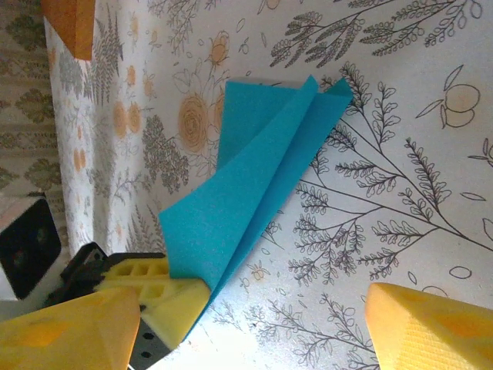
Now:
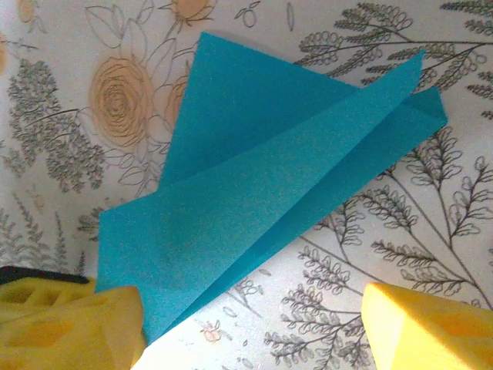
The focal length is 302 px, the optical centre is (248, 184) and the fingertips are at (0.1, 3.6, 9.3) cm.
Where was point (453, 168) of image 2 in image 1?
[367, 95]
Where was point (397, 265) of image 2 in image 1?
[353, 178]
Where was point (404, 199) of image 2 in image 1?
[345, 128]
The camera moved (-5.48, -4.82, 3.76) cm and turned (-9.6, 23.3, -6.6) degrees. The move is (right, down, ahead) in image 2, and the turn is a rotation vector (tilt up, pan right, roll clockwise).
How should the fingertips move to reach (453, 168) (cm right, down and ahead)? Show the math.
In image 1: (367, 95)
Lens distortion: small
Corrected for the turn = (367, 95) rotated by (9.6, -23.3, 6.6) degrees = (254, 53)
Disparity in x = 254 - 453 = -199 px
Pixels from centre = 254 - 248 = 6 px
Depth = (focal length · move right - pixels from centre · move ahead) / disparity = (302 · (-5.48) - 6 · 3.76) / (-199) = (-1654.96 - 22.56) / (-199) = -1677.52 / (-199) = 8.4 cm
Right of the camera = (x - centre x) · depth / focal length = (453 - 248) · 8.4 / 302 = 5.7 cm
Down from the camera = (y - centre y) · depth / focal length = (168 - 184) · 8.4 / 302 = -0.4 cm
From the fingertips = (right, down, depth) - fingertips = (5.7, -0.4, 8.4) - (0.1, 3.6, 9.3) = (5.6, -4.0, -0.9) cm
Between the fingers? no
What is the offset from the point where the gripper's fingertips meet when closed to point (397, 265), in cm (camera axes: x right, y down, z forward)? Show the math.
In image 1: (353, 178)
Lens distortion: small
Corrected for the turn = (353, 178) rotated by (9.6, -23.3, 6.6) degrees = (230, 133)
Disparity in x = 230 - 397 = -167 px
Pixels from centre = 230 - 248 = -18 px
Depth = (focal length · move right - pixels from centre · move ahead) / disparity = (302 · (-5.48) - (-18) · 3.76) / (-167) = (-1654.96 - (-67.68)) / (-167) = -1587.28 / (-167) = 9.5 cm
Right of the camera = (x - centre x) · depth / focal length = (397 - 248) · 9.5 / 302 = 4.7 cm
Down from the camera = (y - centre y) · depth / focal length = (265 - 184) · 9.5 / 302 = 2.5 cm
From the fingertips = (right, down, depth) - fingertips = (4.7, 2.5, 9.5) - (0.1, 3.6, 9.3) = (4.6, -1.1, 0.2) cm
Between the fingers? maybe
